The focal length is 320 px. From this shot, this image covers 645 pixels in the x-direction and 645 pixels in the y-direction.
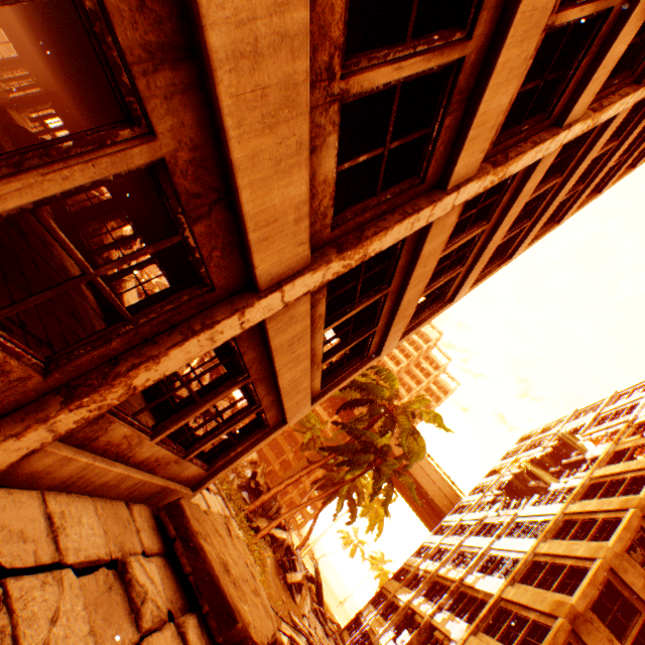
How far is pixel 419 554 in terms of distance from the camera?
106ft

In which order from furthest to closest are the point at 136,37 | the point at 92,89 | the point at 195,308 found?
the point at 92,89 > the point at 195,308 > the point at 136,37

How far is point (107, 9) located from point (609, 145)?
1228 cm

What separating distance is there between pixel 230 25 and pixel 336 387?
7.28 meters

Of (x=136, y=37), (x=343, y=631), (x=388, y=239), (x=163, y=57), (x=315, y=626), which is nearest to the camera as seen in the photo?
(x=136, y=37)

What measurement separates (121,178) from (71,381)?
1.88 m

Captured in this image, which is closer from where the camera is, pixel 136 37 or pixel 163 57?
pixel 136 37

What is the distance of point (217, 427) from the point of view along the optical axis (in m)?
5.82

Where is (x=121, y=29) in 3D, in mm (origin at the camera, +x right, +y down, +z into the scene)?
(-960, -1398, 1540)

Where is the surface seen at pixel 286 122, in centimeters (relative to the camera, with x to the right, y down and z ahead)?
(-25, -141, 227)

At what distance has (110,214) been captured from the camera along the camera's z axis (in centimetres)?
1138

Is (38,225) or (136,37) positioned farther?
(38,225)

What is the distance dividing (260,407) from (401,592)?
30.4 meters

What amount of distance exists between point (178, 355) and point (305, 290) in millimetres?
1557

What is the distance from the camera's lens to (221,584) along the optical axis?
15.5 feet

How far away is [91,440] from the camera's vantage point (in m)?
3.60

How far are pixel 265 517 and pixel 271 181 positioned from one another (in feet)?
76.8

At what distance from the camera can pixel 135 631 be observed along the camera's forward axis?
3.31 m

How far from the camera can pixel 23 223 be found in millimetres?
6828

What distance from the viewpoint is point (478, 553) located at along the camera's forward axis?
21.7 m

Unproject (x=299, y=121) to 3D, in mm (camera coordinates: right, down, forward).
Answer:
(-164, -1450, 2326)

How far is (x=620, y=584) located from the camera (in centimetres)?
1298

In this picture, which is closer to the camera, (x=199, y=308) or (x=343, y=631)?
(x=199, y=308)
